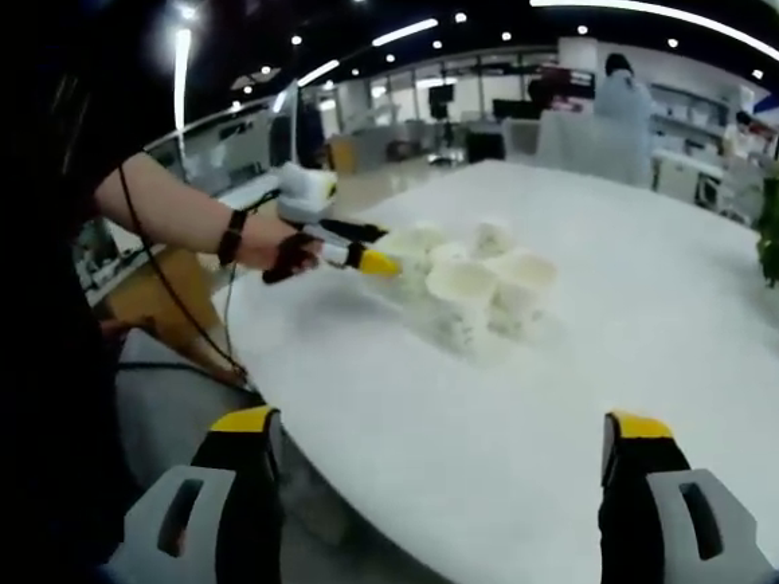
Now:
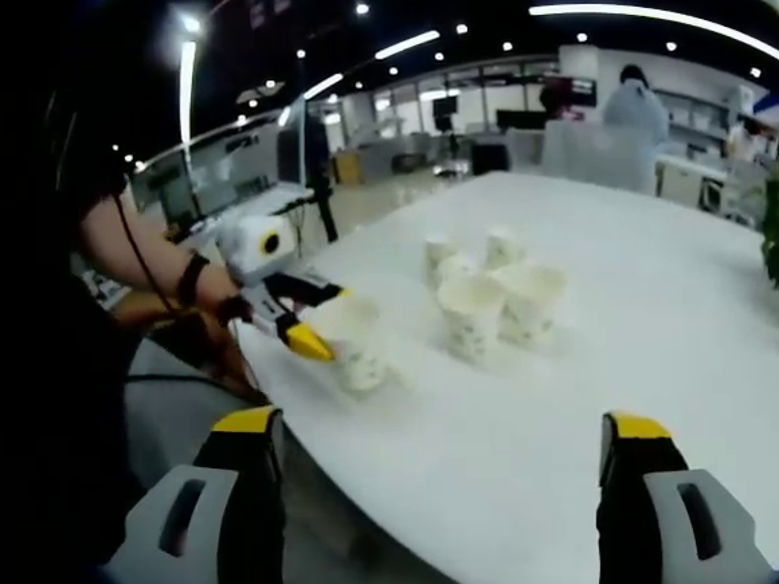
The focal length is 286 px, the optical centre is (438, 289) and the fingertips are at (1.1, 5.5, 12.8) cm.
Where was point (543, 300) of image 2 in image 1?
[534, 290]
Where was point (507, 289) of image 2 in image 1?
[497, 278]
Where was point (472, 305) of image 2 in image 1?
[461, 293]
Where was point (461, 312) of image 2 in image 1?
[450, 300]
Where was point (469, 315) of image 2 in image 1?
[459, 304]
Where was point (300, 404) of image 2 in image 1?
[287, 391]
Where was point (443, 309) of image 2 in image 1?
[433, 297]
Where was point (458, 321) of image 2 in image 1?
[447, 310]
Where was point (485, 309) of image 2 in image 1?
[475, 298]
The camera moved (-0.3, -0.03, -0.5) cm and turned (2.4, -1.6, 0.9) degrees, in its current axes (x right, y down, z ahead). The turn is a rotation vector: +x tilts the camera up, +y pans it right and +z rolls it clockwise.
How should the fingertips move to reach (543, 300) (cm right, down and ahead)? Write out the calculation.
In image 1: (534, 290)
Lens distortion: small
Corrected for the turn = (534, 290) rotated by (-2.4, 1.6, -0.9) degrees = (543, 300)
Disparity in x = 543 − 543 = 0 px, too small to triangulate
Depth ≈ 28.6 cm
Right of the camera ≈ 11.0 cm
Down from the camera ≈ 1.1 cm
Offset = (right, down, depth) − fingertips = (11.0, 1.1, 28.6) − (1.1, 5.5, 12.8) = (9.9, -4.4, 15.8) cm
If I closed now, would that point be between the fingertips? no
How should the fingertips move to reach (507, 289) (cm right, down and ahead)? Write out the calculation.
In image 1: (497, 278)
Lens distortion: small
Corrected for the turn = (497, 278) rotated by (-2.4, 1.6, -0.9) degrees = (505, 289)
Disparity in x = 505 − 507 = -2 px, too small to triangulate
Depth ≈ 30.1 cm
Right of the camera = (x − centre x) × depth / focal length = (507 − 438) × 30.1 / 286 = 7.3 cm
Down from the camera = (y − centre y) × depth / focal length = (289 − 289) × 30.1 / 286 = 0.0 cm
Offset = (right, down, depth) − fingertips = (7.3, 0.0, 30.1) − (1.1, 5.5, 12.8) = (6.2, -5.5, 17.3) cm
If I closed now, would that point be between the fingertips? no
